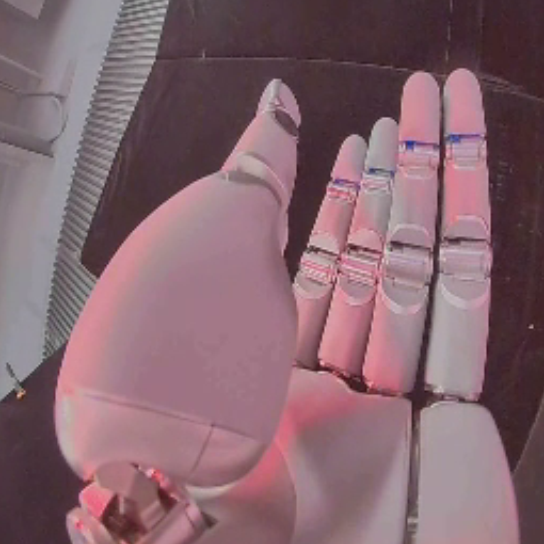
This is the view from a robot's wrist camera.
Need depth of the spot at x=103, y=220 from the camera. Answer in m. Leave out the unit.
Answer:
0.974
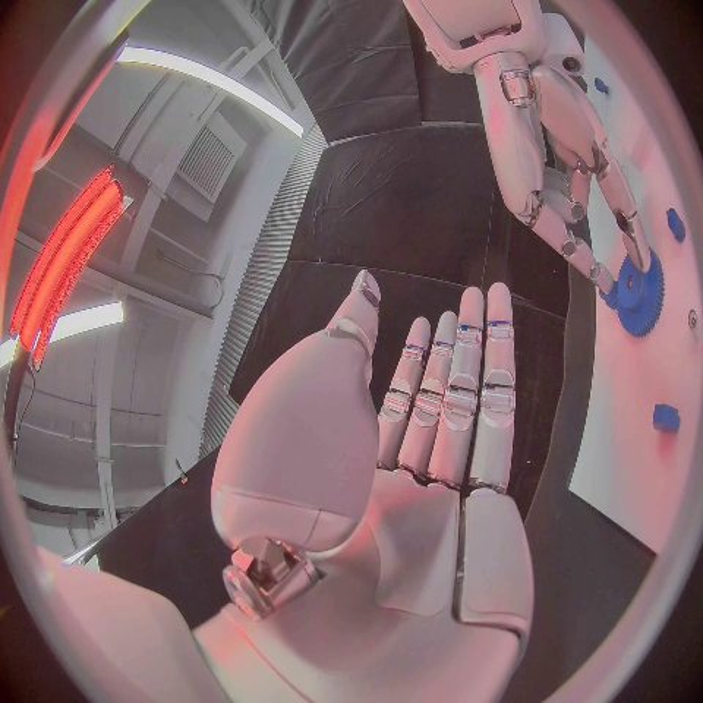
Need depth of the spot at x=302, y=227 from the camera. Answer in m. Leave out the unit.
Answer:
1.050
